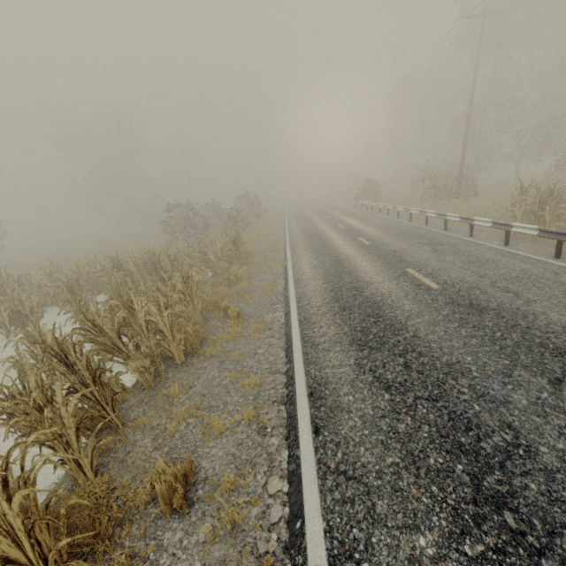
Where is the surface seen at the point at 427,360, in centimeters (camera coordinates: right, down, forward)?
(232, 124, 453)

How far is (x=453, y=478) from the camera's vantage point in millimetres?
2809

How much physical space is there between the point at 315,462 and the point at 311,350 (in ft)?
7.68

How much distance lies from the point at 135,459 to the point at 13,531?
68.1 inches

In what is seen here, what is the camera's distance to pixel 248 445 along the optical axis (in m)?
3.85

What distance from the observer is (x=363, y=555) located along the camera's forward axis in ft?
7.85

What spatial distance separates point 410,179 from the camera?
1331 inches

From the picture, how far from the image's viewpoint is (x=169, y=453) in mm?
3938

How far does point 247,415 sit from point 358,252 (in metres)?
8.81

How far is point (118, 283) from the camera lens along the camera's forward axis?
454 inches

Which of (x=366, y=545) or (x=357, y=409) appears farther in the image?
(x=357, y=409)

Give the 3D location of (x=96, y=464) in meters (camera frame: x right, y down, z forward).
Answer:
(-2.60, 2.54, 3.96)

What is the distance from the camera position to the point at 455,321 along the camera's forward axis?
5.46 m

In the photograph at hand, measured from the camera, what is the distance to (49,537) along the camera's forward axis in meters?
2.48

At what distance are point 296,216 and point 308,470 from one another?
28769 mm

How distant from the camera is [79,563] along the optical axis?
2.33m

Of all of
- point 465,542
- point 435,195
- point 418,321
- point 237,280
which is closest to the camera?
point 465,542

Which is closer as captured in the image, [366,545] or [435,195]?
[366,545]

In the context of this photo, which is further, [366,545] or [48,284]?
[48,284]

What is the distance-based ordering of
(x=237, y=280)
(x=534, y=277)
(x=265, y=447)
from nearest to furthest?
(x=265, y=447) < (x=534, y=277) < (x=237, y=280)

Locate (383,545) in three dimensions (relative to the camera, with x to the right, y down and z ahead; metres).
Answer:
(0.86, 2.25, 2.43)
